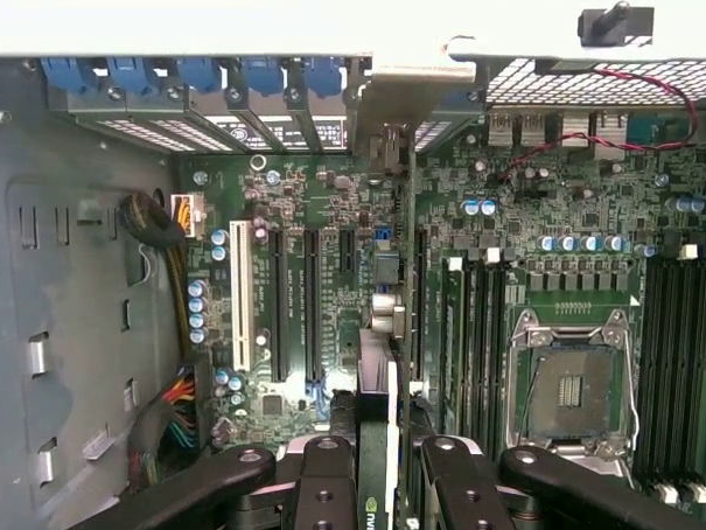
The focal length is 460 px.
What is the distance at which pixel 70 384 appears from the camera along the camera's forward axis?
6.75 inches

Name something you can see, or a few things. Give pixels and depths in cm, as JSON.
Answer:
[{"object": "black connectors", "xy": [313, 301], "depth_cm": 27.2}, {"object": "CPU socket", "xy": [568, 390], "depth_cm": 27.9}, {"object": "gpu", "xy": [378, 412], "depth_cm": 12.7}]

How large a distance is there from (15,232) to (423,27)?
136mm

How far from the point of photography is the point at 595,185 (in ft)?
0.879

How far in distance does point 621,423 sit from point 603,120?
183 mm

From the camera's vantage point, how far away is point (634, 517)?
0.256ft

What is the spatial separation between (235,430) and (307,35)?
0.776ft

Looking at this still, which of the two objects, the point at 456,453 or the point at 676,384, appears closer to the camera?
the point at 456,453

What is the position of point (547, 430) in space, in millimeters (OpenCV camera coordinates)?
(120, 102, 280)

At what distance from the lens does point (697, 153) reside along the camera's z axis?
268 mm

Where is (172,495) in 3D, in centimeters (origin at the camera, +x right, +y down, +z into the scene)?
(-3.3, 4.2, 8.4)

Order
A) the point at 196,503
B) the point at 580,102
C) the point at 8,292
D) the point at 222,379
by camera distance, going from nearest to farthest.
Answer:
the point at 196,503, the point at 8,292, the point at 580,102, the point at 222,379

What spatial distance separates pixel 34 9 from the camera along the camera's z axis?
0.113 metres

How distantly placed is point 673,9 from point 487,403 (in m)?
0.222

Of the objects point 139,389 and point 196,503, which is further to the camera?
point 139,389

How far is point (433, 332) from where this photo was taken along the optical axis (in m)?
0.274

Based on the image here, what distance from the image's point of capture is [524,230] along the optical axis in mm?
270

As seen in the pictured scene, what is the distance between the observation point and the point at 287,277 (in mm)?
270
